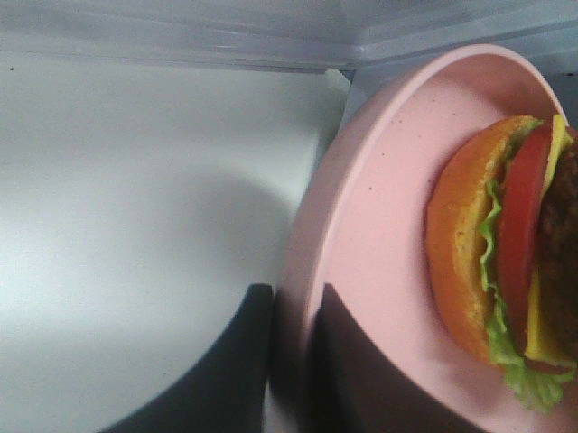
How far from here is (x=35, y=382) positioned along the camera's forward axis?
0.768ft

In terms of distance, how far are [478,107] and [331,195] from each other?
98 millimetres

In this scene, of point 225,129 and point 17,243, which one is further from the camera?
point 225,129

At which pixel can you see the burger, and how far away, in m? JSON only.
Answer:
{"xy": [506, 262], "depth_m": 0.149}

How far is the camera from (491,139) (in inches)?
6.46

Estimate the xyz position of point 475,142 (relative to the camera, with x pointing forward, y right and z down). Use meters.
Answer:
(0.169, 0.069, -0.021)

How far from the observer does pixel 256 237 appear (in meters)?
0.335

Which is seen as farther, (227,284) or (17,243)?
(227,284)

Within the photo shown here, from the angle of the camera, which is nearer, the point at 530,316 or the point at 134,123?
the point at 530,316

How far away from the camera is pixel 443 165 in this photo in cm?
17.3

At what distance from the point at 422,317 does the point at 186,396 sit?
119 millimetres

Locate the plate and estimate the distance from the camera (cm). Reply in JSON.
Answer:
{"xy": [379, 225], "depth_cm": 15.2}

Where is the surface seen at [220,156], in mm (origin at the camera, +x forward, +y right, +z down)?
(313, -48, -30)

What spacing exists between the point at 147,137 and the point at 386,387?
9.29 inches

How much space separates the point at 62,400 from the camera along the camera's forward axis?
24.4 centimetres

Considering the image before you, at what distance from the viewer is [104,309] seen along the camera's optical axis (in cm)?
25.8

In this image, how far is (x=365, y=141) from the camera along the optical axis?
0.354 feet

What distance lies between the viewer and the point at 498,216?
0.504ft
